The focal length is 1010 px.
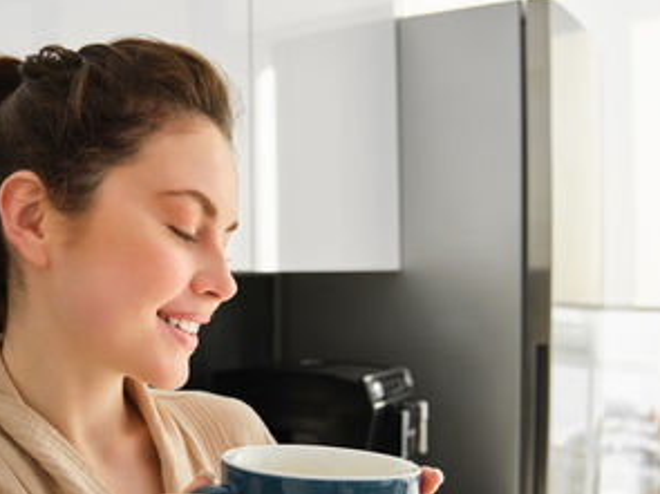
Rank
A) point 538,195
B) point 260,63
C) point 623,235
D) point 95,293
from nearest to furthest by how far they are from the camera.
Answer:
point 95,293 → point 260,63 → point 538,195 → point 623,235

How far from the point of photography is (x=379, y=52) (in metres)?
2.19

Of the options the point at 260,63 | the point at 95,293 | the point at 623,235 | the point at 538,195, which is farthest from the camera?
the point at 623,235

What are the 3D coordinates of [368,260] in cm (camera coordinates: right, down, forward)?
(8, 3, 213)

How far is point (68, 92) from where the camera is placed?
0.78m

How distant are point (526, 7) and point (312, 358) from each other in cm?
90

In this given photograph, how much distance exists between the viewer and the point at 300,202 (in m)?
1.90

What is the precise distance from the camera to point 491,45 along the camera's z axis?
2.16m

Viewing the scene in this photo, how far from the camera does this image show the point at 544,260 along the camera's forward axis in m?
2.11

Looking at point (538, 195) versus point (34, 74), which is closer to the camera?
point (34, 74)

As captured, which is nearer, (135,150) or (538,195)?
(135,150)

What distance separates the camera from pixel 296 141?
188cm

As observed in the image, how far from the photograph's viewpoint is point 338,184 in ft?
6.66

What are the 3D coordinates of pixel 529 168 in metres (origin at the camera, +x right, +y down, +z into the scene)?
(0.40, -0.16, 2.12)

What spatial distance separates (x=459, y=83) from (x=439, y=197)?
0.81 ft

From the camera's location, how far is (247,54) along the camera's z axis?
1724mm

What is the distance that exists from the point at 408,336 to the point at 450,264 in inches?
7.2

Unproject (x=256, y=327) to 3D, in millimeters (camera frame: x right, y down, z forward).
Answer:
(-173, 187, 2355)

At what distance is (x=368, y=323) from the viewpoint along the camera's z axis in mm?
2275

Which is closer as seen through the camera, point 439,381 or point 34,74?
point 34,74

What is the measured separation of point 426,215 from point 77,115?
153cm

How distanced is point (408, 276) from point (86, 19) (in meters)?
1.12

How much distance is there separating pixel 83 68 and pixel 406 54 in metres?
1.55
